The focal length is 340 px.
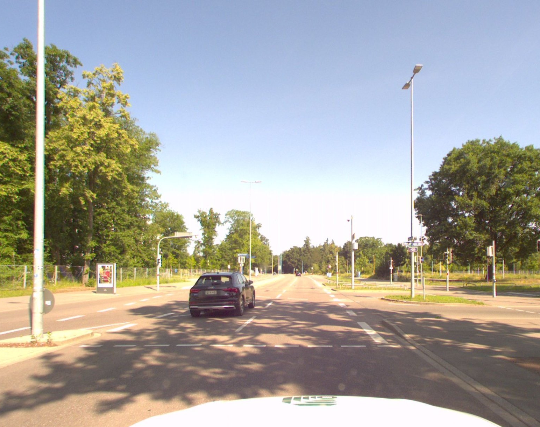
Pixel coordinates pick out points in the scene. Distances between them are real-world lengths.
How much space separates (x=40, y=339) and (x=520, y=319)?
12.6 metres

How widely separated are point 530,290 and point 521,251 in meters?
17.5

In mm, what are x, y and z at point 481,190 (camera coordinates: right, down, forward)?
(26013, -2851, 39872)

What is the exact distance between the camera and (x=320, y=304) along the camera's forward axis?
49.7 ft

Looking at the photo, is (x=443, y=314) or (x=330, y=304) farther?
(x=330, y=304)

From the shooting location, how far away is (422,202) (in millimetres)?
48910

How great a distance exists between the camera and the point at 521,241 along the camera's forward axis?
38138mm

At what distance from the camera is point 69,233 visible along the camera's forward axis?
1469 inches

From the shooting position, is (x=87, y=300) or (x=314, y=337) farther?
(x=87, y=300)

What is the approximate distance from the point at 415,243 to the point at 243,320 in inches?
459

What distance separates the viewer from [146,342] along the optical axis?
7396mm

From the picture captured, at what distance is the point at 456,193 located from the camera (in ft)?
163

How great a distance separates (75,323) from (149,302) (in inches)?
341

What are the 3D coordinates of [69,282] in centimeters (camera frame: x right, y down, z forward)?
(-1977, 700, 3552)

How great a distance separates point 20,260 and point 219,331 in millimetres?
30284

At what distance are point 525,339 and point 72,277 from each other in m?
39.6

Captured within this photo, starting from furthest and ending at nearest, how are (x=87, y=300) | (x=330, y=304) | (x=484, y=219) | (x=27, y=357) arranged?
1. (x=484, y=219)
2. (x=87, y=300)
3. (x=330, y=304)
4. (x=27, y=357)

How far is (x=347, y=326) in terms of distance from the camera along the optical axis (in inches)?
345

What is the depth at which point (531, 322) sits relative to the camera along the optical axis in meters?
8.52

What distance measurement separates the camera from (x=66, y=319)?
12.3m

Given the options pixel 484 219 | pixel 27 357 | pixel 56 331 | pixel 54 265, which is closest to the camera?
pixel 27 357

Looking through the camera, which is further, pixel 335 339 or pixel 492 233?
pixel 492 233

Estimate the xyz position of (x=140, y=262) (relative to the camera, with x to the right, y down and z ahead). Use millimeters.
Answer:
(-19184, 7616, 53096)
